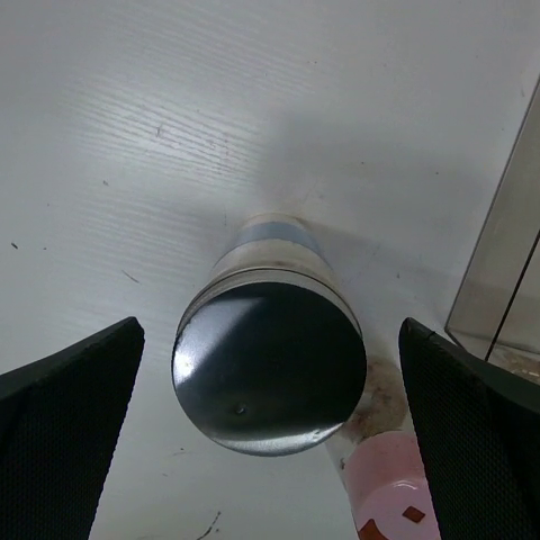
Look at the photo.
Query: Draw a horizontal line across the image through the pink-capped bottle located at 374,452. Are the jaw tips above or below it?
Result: Above
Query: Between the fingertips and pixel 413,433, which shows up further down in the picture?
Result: Pixel 413,433
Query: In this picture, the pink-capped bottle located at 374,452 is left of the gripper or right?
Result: Right
